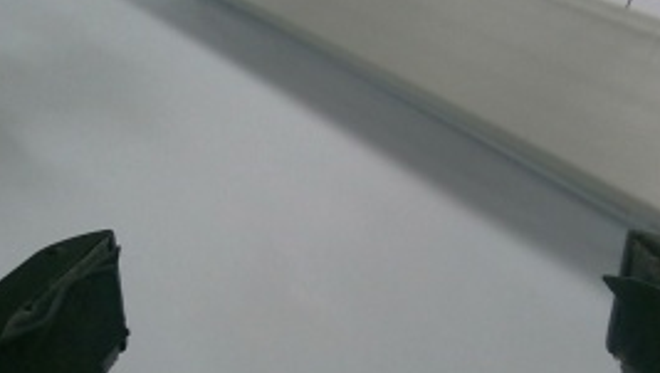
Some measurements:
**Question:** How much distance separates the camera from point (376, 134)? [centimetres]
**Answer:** Approximately 29.0 centimetres

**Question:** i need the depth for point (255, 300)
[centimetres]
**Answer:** Approximately 22.1 centimetres

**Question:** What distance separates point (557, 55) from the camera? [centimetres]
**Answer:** Approximately 31.1 centimetres

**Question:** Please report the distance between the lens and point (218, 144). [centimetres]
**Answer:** Approximately 28.8 centimetres

